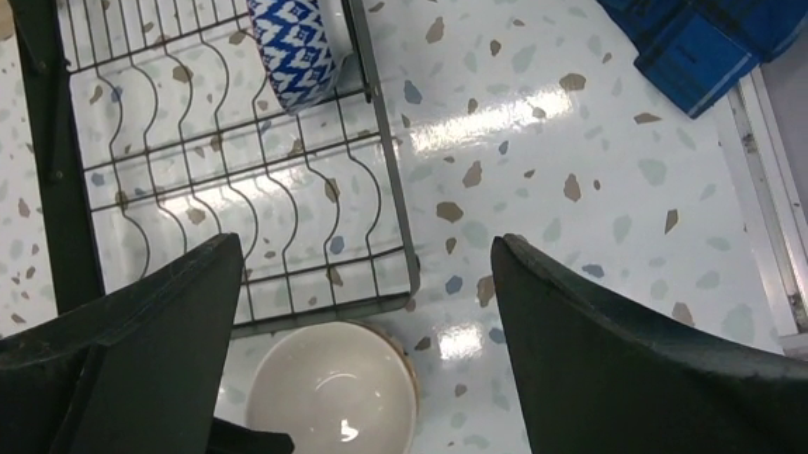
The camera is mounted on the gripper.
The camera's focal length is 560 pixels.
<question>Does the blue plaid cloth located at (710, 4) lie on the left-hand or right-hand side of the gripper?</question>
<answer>right</answer>
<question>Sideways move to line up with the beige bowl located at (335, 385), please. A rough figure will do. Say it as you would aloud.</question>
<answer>three centimetres left</answer>
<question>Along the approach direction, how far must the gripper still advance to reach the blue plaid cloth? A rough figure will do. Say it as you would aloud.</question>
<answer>twenty-four centimetres</answer>
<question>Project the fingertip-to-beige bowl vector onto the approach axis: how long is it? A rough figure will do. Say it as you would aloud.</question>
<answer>eight centimetres</answer>
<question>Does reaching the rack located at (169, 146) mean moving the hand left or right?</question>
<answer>left</answer>
